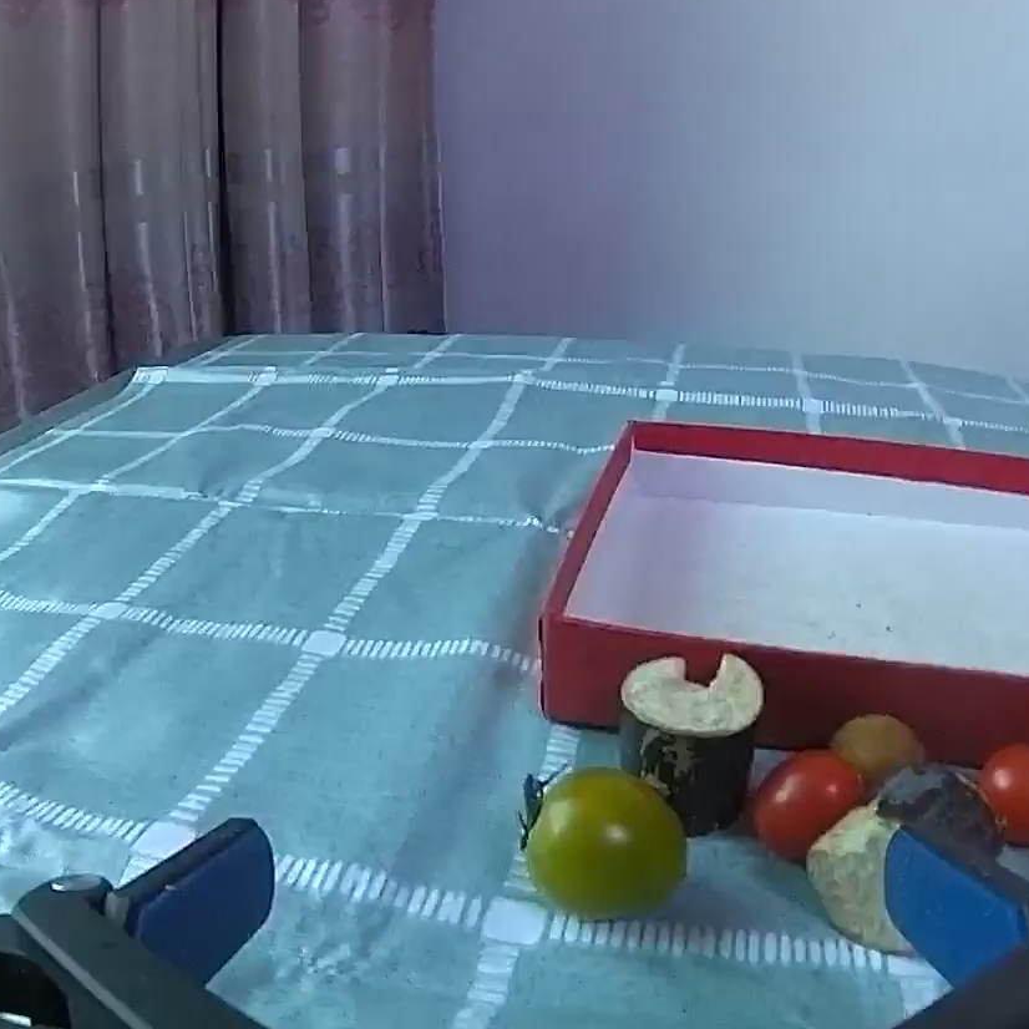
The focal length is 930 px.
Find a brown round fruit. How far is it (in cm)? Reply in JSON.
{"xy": [872, 744], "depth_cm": 22.7}
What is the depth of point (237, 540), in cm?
37.2
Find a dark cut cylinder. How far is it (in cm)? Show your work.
Location: (685, 738)
Endpoints: (692, 679), (692, 835)
Size in pixels = 835 − 679 = 156 px
Physical size ≈ 3.9 cm
Distance = focal length × physical size ÷ size in pixels = 930 × 3.9 ÷ 156 = 23.2 cm
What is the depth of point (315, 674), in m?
0.286
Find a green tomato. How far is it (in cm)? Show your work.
Location: (603, 839)
Endpoints: (525, 853), (684, 832)
Size in pixels = √((684 − 525)² + (853 − 832)²) = 160 px
Physical size ≈ 3.5 cm
Distance = focal length × physical size ÷ size in pixels = 930 × 3.5 ÷ 160 = 20.3 cm
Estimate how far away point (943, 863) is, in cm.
11.7
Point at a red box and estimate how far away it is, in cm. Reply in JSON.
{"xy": [991, 603], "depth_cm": 33.1}
